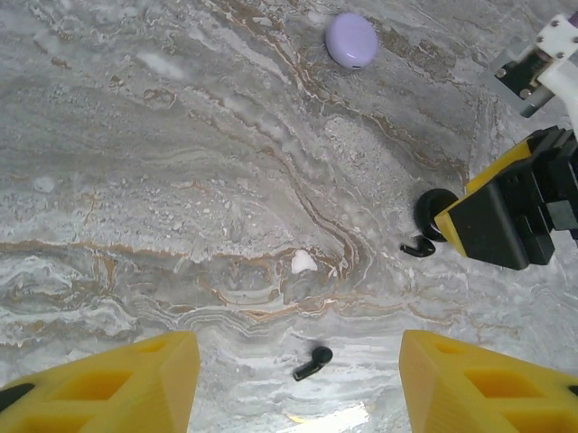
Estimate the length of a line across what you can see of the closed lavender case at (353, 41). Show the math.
Real size ~ 4.8 cm
Opposite edges: (325, 41), (377, 41)
Apparent size = 377 - 325 = 52 px
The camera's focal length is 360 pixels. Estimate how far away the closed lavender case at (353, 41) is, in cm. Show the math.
Distance = focal length * real size / apparent size = 360 * 4.8 / 52 = 33.2 cm
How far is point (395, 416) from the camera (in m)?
0.283
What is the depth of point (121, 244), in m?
0.228
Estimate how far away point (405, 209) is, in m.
0.322
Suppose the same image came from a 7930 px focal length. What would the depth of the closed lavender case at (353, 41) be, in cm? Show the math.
Distance = focal length * real size / apparent size = 7930 * 4.8 / 52 = 732.0 cm
